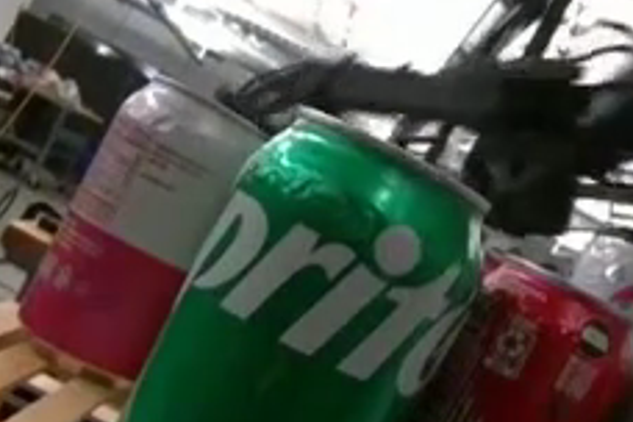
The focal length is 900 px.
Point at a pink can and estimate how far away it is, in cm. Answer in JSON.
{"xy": [126, 229], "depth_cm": 36.5}
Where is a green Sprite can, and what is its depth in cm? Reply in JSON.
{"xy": [279, 367], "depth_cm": 20.5}
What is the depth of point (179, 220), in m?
0.365
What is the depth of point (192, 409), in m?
0.210
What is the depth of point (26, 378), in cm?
33.8
